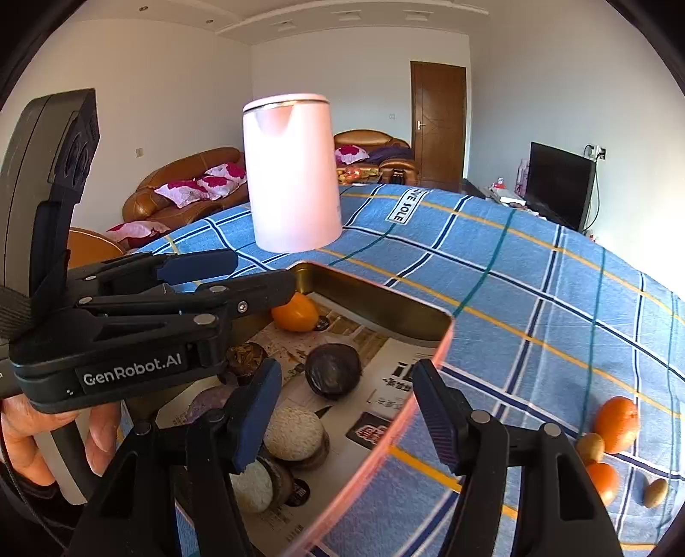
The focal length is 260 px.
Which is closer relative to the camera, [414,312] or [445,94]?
[414,312]

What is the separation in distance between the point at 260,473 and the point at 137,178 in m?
2.99

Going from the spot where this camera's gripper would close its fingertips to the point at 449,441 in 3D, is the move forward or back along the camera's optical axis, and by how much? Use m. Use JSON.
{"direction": "back", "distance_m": 0.061}

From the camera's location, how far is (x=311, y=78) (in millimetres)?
3037

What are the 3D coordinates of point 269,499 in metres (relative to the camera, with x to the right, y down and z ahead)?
(-0.036, 0.096, 0.092)

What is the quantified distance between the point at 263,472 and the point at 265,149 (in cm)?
32.4

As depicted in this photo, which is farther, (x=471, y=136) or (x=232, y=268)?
(x=471, y=136)

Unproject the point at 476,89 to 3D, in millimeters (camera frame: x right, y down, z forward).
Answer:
(1909, -3009, 2605)

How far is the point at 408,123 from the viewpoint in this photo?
3.36 meters

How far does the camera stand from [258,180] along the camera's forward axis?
311mm

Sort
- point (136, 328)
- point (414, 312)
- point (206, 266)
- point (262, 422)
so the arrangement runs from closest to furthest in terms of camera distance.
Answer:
point (136, 328) < point (262, 422) < point (206, 266) < point (414, 312)

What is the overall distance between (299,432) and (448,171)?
4.52 meters

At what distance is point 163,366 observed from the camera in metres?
0.06

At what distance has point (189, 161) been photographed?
87.01 inches

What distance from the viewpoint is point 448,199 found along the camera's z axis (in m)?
0.36

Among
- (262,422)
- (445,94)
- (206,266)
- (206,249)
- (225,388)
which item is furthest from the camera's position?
(445,94)

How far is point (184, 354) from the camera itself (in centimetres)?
6.6

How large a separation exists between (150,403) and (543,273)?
423 millimetres

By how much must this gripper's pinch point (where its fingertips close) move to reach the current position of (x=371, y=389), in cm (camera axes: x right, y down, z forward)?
(1.7, 3.0, 4.8)

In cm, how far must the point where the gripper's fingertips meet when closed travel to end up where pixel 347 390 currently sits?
4.8

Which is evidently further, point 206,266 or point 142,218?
point 142,218

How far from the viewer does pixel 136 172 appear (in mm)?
1811

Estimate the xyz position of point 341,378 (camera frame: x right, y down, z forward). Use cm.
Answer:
(-0.3, 5.5, 16.8)

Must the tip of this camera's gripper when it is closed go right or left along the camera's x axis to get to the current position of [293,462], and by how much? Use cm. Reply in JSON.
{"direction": "left", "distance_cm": 2.9}

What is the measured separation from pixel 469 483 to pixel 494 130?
11.753 feet

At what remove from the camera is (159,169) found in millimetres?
1878

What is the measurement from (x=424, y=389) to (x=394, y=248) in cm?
26.9
